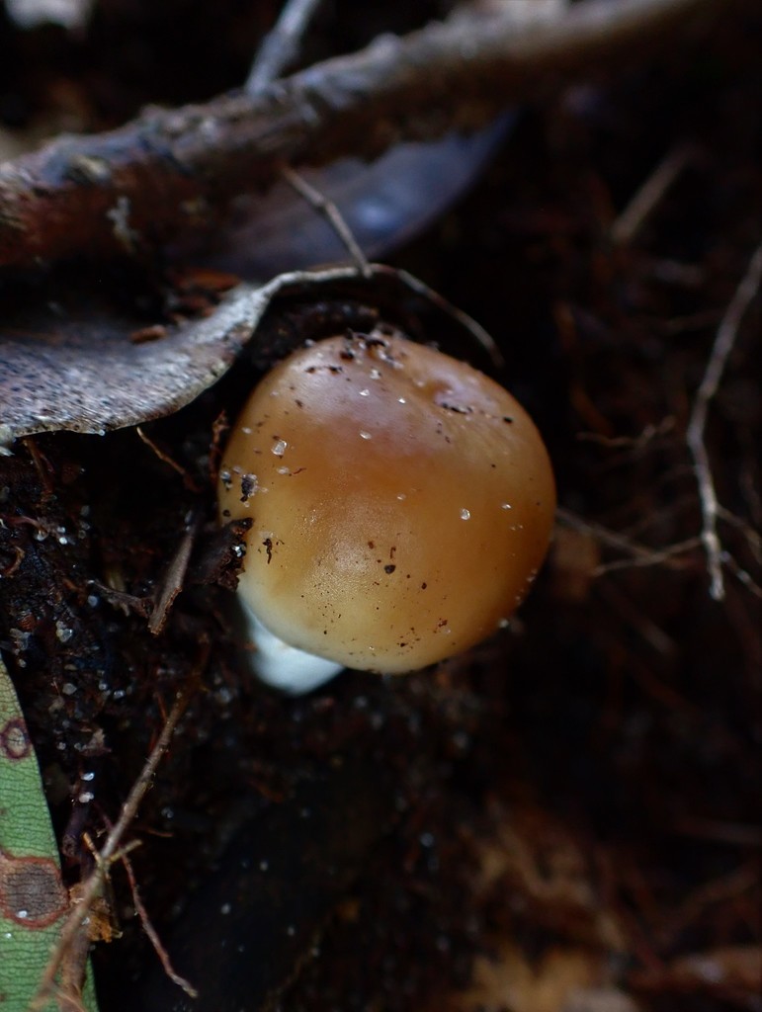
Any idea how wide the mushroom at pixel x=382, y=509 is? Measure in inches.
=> 0.9
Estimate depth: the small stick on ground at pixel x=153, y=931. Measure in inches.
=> 3.2
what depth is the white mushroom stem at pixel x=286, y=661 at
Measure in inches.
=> 3.6
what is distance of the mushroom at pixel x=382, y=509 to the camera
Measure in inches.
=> 3.1
